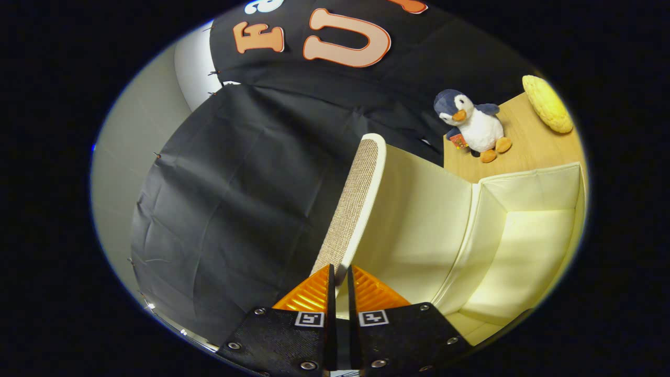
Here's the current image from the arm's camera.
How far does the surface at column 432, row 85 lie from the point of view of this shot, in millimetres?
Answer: Close to 444 millimetres.
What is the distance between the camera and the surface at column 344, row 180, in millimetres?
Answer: 723 millimetres, roughly.
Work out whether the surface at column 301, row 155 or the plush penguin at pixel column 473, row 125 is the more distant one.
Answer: The surface at column 301, row 155, by depth.
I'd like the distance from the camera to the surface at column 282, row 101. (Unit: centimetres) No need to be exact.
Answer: 77 centimetres.
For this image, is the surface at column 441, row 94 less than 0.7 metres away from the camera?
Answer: Yes
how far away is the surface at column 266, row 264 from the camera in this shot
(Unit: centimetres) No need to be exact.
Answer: Its depth is about 56 centimetres.
